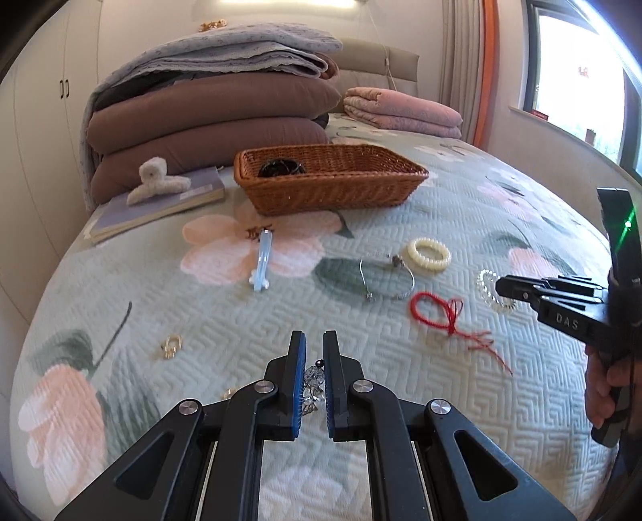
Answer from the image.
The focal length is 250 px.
1. Could you estimate how far the silver butterfly at pixel (312, 387) is from the camera in m? Round it. Digits only.
0.16
2. Looking at this photo, what's the depth of the wicker basket at pixel (333, 192) in m? Round it. Digits only.
0.32
3. What's the distance from my viewpoint to the book at pixel (120, 213) in m? Round it. Digits only.
0.34
4. What's the z-distance of the gold earring at pixel (171, 347) from the camera in m? Round it. Digits only.
0.18
5. I need to know which of the folded pink blanket at pixel (401, 110) and the surface at (465, 265) is farther from the camera.
folded pink blanket at pixel (401, 110)
